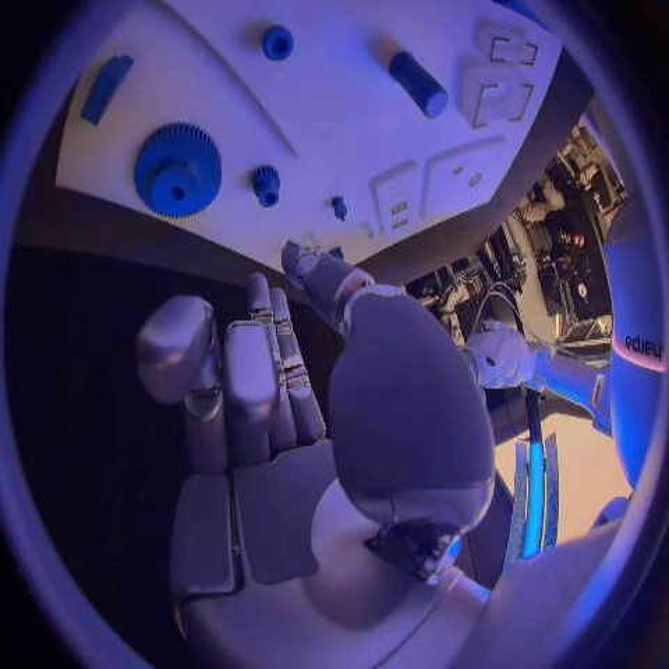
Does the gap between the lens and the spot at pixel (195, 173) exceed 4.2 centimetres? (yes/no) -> yes
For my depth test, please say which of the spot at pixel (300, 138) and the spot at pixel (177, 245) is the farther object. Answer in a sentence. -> Of the pair the spot at pixel (300, 138) and the spot at pixel (177, 245), the one farther out is the spot at pixel (177, 245).
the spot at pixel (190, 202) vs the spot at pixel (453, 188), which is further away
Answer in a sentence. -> Comparing how far the spot at pixel (190, 202) and the spot at pixel (453, 188) are from the camera, the farther is the spot at pixel (453, 188).
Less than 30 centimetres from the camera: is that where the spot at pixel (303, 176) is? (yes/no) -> yes
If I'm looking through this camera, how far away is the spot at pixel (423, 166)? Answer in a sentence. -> Looking through the camera, the spot at pixel (423, 166) is about 15.7 centimetres away.
